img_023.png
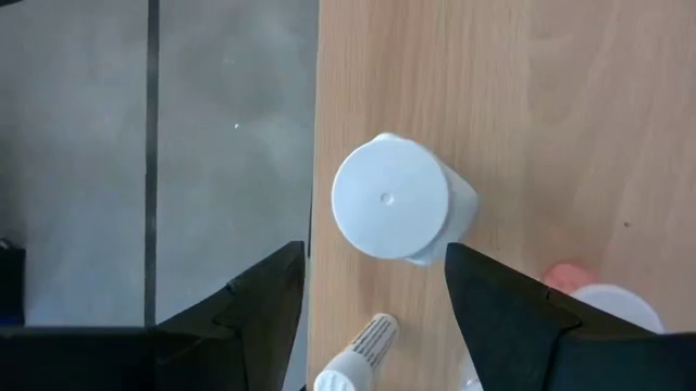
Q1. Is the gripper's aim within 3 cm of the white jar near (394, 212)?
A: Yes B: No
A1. A

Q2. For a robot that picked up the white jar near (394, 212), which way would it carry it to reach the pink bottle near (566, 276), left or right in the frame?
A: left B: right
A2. B

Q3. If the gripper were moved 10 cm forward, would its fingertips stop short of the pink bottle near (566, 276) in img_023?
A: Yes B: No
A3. B

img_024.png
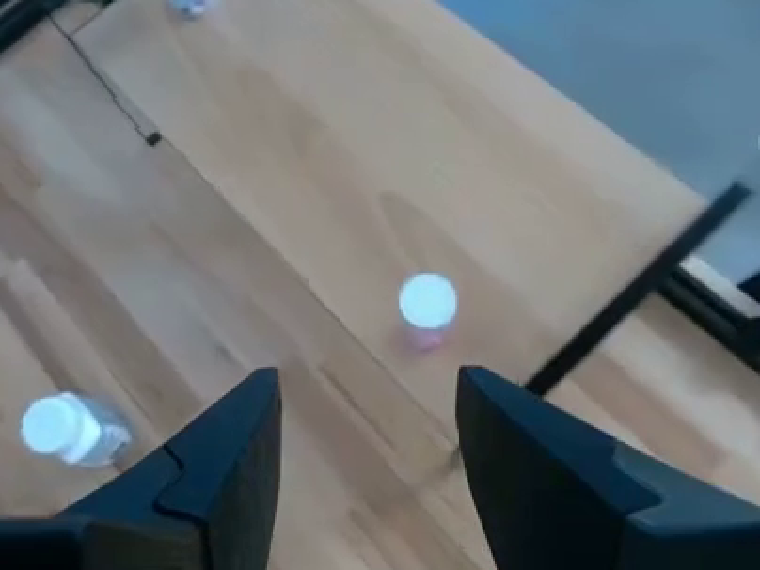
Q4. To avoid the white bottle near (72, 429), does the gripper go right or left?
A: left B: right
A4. B

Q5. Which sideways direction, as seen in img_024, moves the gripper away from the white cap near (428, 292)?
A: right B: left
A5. B

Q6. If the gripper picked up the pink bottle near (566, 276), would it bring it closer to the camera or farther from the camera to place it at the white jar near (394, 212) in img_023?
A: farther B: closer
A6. B

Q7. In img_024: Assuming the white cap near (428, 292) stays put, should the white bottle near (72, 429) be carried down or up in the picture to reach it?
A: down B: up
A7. B

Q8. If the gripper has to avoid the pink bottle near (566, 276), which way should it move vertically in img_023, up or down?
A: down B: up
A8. B

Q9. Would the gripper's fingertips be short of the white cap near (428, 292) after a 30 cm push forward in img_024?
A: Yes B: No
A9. B

